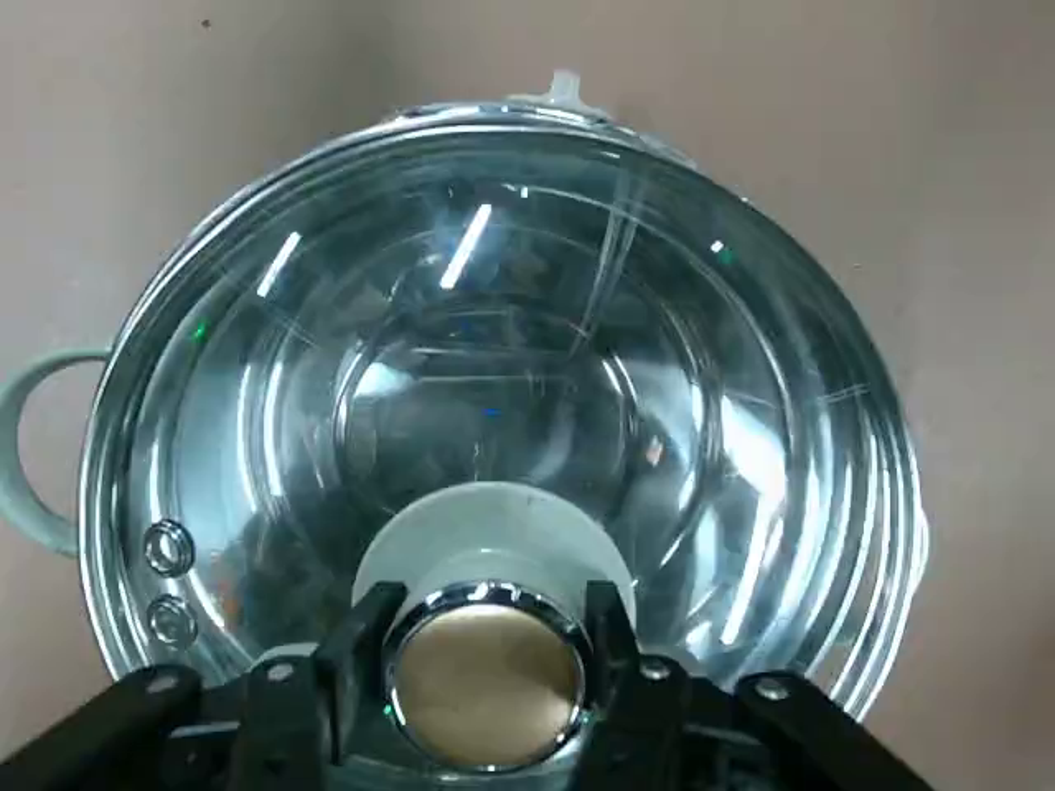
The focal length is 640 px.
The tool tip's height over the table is 173 mm.
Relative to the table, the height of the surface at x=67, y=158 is 0 mm.
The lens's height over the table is 314 mm.
